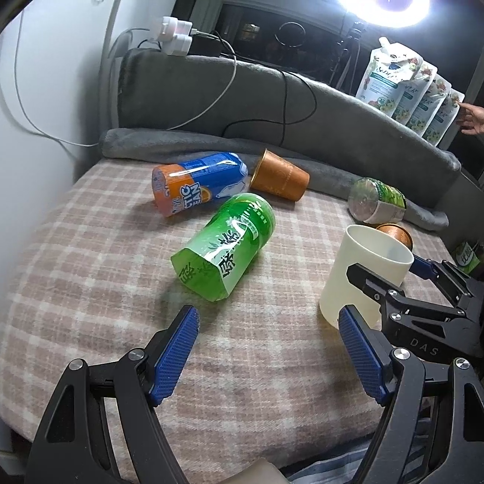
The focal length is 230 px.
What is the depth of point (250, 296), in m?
0.231
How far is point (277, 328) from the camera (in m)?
0.215
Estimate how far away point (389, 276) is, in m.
0.169
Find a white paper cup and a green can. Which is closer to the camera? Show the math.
White paper cup: pixel (340, 291), depth ≈ 19.9 cm
Green can: pixel (214, 259), depth ≈ 17.4 cm
Comparison: 17.4 < 19.9
Closer: green can
